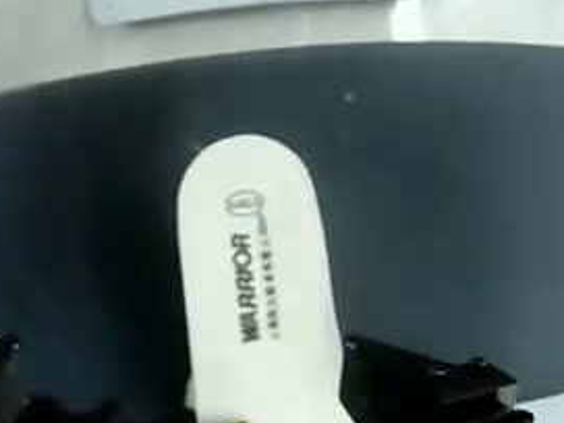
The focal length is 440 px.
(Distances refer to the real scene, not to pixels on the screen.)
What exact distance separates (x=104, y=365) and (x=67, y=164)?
20.3 centimetres

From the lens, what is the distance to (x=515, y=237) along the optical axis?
35.5cm

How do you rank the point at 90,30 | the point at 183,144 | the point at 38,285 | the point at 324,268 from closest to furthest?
the point at 324,268 → the point at 183,144 → the point at 38,285 → the point at 90,30

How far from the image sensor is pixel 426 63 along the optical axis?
32.5 cm

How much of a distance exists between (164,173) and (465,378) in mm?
305

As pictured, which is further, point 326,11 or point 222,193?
point 326,11

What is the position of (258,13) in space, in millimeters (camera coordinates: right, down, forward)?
(-42, -483, 1001)

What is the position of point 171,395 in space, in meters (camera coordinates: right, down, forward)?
(-0.102, 0.182, 0.396)

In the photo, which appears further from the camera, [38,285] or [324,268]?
[38,285]

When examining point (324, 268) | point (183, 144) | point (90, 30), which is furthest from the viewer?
point (90, 30)

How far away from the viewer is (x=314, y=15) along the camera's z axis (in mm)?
1003

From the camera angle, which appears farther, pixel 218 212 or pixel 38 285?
pixel 38 285

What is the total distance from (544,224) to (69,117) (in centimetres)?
43.5

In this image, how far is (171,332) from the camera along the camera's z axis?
379 mm

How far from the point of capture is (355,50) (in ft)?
1.066

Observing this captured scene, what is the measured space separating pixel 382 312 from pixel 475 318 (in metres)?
0.095

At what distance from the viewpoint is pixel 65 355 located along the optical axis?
389 mm

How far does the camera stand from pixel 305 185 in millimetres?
202

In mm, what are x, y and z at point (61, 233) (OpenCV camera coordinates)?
(-197, 21, 358)

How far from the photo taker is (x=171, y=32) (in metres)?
1.008

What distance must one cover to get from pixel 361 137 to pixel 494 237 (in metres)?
0.150

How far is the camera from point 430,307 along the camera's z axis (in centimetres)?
37.0

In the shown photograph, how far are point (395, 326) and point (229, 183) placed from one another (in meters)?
0.243
